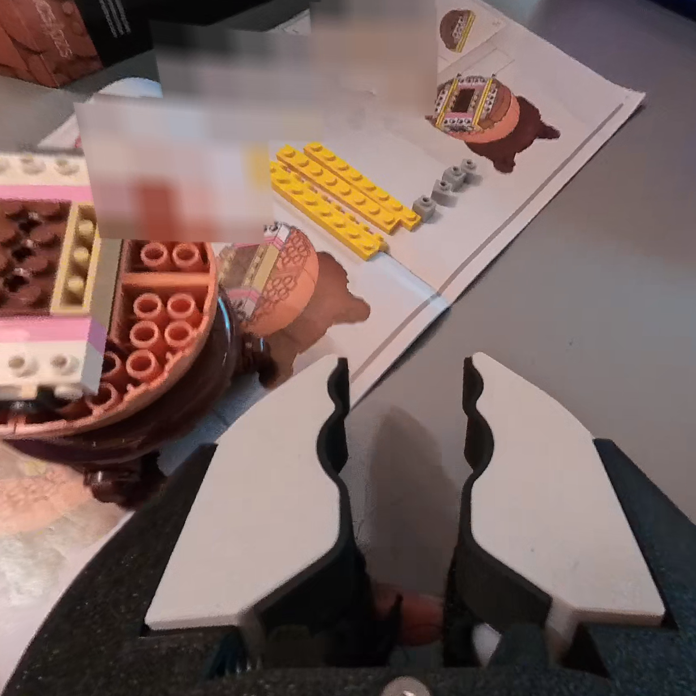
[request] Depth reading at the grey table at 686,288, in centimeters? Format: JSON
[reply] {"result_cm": 20.6}
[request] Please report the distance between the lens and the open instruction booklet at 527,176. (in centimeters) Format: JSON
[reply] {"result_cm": 23.4}
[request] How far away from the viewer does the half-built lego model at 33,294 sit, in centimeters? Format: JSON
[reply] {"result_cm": 11.3}
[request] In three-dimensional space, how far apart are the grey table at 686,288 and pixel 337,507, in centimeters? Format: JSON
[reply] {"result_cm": 21.8}
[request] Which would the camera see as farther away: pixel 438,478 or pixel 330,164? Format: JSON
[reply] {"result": "pixel 330,164"}
